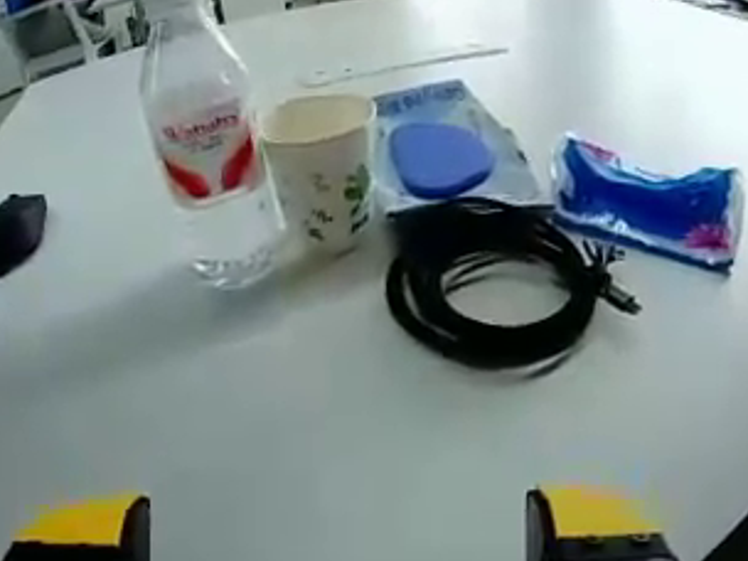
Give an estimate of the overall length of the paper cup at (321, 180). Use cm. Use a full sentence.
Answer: The span of the paper cup at (321, 180) along its longest direction is 9.5 cm.
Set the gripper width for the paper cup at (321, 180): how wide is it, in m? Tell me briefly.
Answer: In reality, the paper cup at (321, 180) is 0.053 m wide.
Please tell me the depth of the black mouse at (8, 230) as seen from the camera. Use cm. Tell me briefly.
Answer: The black mouse at (8, 230) sits 34.7 cm from the camera.
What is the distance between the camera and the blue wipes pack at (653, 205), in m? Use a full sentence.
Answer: Along the camera's viewing axis, the blue wipes pack at (653, 205) is 0.299 m out.
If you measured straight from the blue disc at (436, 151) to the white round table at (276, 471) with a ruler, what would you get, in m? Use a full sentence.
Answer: The distance separating the blue disc at (436, 151) and the white round table at (276, 471) is roughly 0.273 m.
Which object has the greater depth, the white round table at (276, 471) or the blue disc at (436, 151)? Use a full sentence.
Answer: Of the white round table at (276, 471) and the blue disc at (436, 151), the more distant from the viewpoint is the blue disc.
